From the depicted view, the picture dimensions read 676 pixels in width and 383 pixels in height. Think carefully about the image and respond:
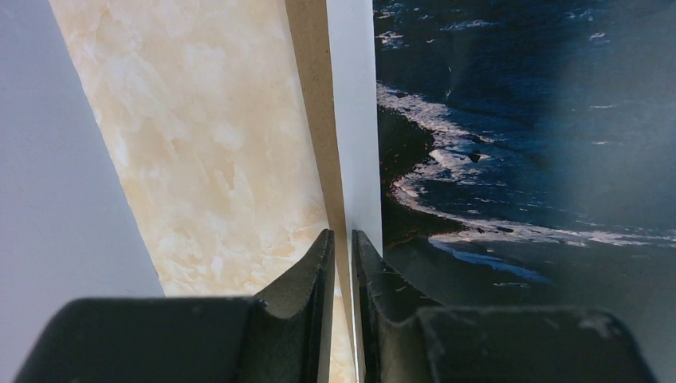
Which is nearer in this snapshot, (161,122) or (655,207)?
(655,207)

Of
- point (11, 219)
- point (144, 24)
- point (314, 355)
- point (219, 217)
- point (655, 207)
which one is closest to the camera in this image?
point (314, 355)

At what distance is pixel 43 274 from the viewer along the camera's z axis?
234mm

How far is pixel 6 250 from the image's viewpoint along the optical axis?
22.2 centimetres

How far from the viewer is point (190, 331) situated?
32 mm

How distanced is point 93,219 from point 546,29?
268mm

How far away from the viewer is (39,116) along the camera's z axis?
20.2 cm

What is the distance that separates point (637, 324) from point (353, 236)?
110 millimetres

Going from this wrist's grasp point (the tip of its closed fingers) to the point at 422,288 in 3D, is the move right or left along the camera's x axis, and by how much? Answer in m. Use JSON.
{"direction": "right", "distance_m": 0.035}

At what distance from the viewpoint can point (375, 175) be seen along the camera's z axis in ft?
0.456

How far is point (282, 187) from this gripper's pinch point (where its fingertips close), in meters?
0.037

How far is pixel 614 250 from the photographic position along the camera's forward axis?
117 mm

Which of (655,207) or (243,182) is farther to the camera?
(243,182)

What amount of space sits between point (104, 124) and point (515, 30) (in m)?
0.204

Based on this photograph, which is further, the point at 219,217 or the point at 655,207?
the point at 219,217

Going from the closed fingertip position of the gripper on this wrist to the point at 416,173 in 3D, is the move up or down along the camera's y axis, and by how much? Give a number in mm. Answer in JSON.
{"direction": "up", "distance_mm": 26}

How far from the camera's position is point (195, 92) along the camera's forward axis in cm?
15.8

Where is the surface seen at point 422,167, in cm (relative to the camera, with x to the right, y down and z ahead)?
(3.0, -0.9, 13.1)

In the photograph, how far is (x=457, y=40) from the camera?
0.110 m

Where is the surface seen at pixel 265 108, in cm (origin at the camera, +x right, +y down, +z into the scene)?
(-3.3, -3.6, 14.7)

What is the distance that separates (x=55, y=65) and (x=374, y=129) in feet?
0.606

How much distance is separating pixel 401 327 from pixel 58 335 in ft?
0.117

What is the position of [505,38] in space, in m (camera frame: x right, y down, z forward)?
(0.050, -0.047, 0.105)

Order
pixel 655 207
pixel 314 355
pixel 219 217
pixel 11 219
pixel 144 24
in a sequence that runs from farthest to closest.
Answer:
pixel 11 219 → pixel 219 217 → pixel 144 24 → pixel 655 207 → pixel 314 355

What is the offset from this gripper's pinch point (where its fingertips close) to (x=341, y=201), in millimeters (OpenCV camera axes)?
(-1, -15, 1)

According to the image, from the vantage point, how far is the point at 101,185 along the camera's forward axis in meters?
0.217

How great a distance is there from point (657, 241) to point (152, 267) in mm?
269
